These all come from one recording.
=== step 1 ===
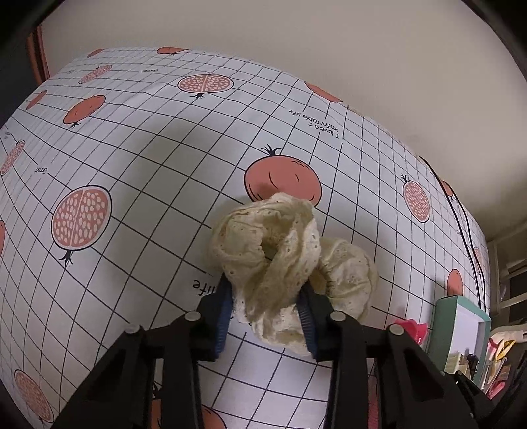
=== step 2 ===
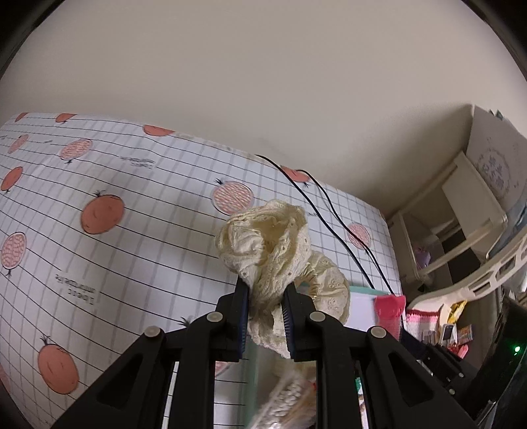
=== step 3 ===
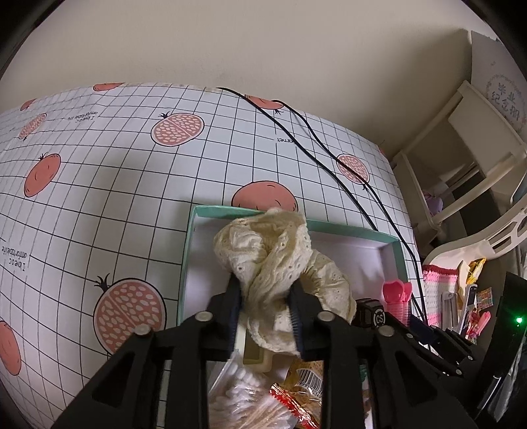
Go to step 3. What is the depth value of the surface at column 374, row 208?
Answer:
26.2 centimeters or so.
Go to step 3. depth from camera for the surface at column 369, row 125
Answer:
That's 35.8 centimeters.
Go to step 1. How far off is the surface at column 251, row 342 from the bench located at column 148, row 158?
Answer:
I get 16.7 centimeters.
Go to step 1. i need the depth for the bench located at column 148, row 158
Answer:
The camera is 14.9 centimeters from the bench located at column 148, row 158.
